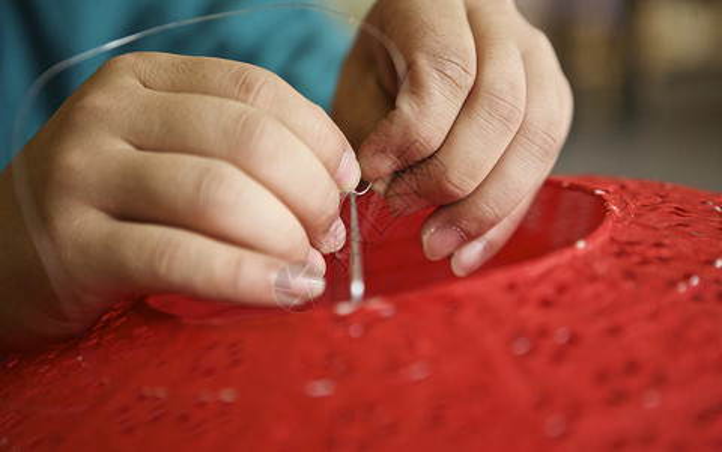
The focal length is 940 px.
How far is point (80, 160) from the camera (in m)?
0.22
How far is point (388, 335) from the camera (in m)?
0.19
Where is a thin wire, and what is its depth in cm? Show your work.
Pixel: (357, 247)
Endpoints: (355, 306), (361, 181)
Size in pixels = sqrt((361 - 355)**2 + (306 - 181)**2) = 125 px
Actual size ~ 3.3 cm
Depth = focal length * actual size / size in pixels = 940 * 3.3 / 125 = 24.8 cm
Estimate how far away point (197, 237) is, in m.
0.21
